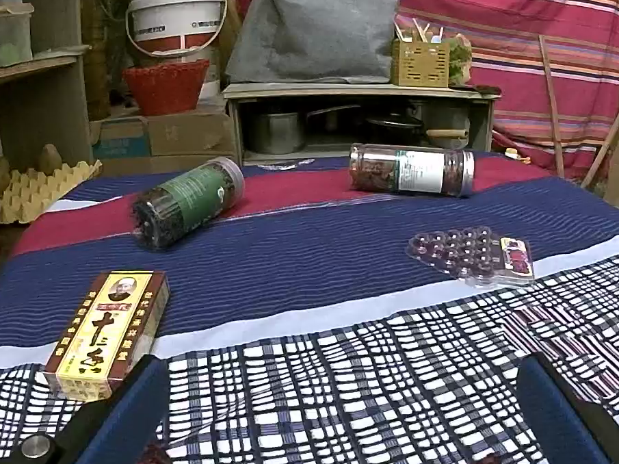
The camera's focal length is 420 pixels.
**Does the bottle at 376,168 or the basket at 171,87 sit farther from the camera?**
the basket

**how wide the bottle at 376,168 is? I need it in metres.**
0.052 m

